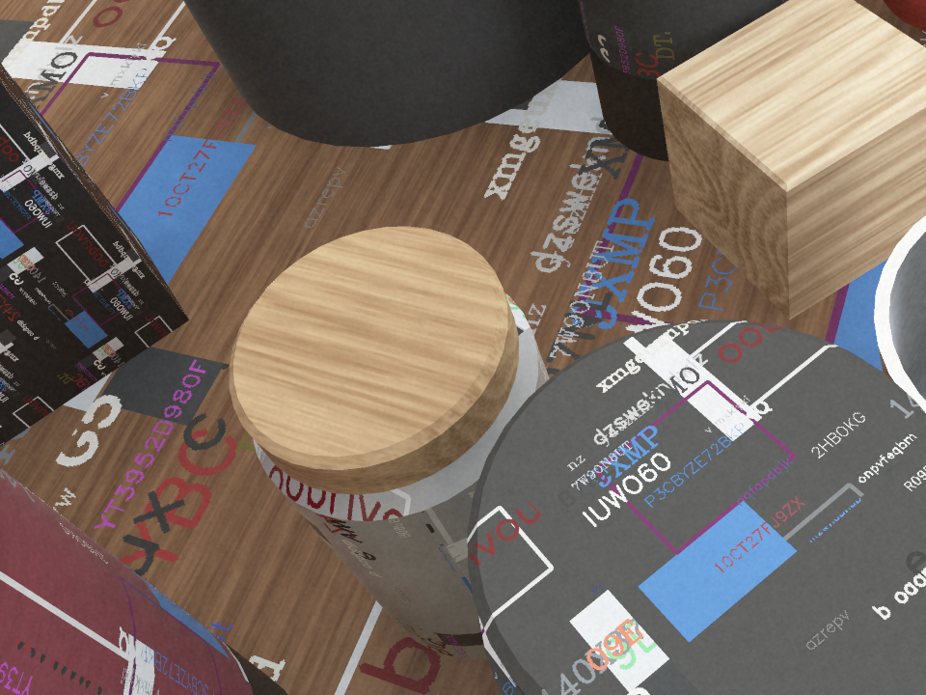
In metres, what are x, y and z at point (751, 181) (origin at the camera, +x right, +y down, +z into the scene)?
(0.084, -0.048, 0.305)

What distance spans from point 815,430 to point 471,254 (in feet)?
0.337

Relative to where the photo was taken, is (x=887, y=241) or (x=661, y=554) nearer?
(x=661, y=554)

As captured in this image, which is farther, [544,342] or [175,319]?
[175,319]

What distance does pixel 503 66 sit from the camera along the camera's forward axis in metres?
0.410

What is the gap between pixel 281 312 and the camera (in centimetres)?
23.8

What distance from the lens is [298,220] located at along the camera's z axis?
42.3 centimetres

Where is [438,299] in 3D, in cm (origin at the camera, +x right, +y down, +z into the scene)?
(-0.5, -1.0, 22.8)

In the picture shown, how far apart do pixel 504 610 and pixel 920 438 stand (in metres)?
0.061

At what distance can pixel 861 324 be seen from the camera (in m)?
0.329

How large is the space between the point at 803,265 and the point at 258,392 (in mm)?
176

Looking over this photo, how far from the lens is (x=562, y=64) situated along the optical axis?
42.6 cm

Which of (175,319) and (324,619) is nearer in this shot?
(324,619)

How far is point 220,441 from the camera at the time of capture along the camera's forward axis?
14.57 inches

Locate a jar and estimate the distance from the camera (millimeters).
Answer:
(388, 410), 214 millimeters

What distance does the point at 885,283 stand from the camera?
0.233 meters

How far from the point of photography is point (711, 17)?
1.093 feet

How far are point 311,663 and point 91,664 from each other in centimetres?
12.3
